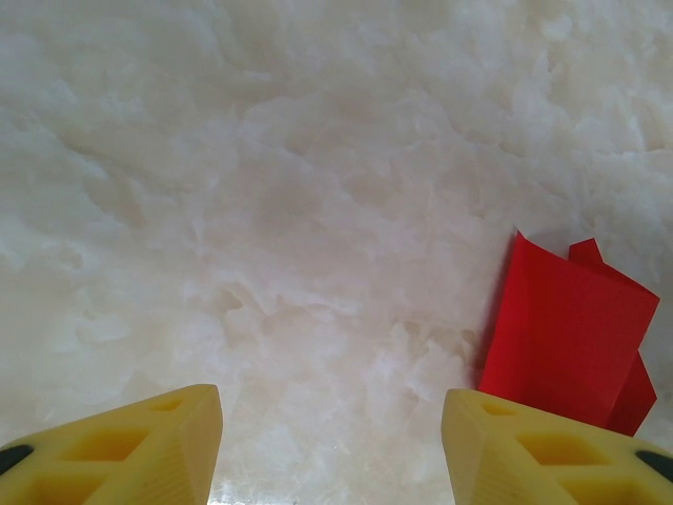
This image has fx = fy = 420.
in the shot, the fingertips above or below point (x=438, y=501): Above.
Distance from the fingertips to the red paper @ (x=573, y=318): 7 in.
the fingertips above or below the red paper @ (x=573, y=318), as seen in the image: Below.
